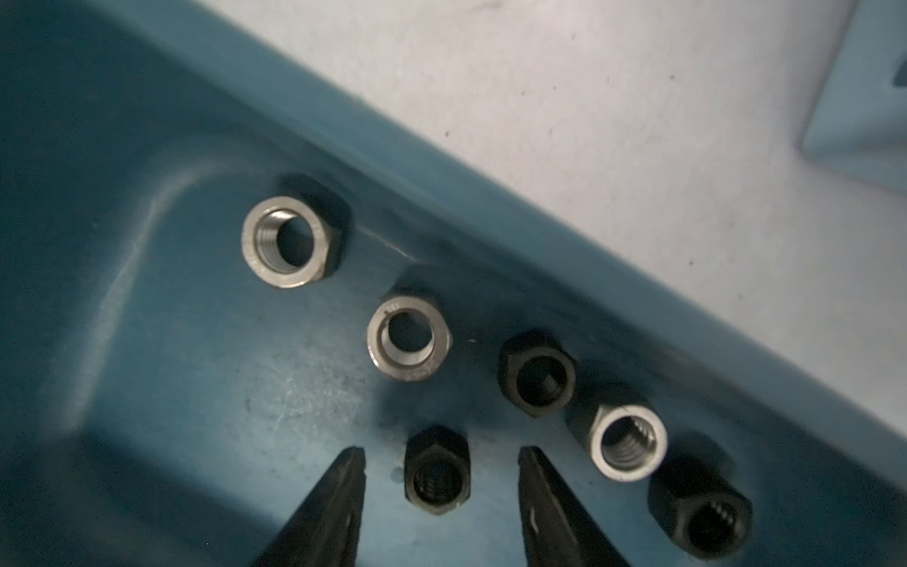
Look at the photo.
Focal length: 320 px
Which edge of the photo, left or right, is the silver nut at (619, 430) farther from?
Left
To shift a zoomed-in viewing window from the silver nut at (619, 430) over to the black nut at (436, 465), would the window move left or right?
Left
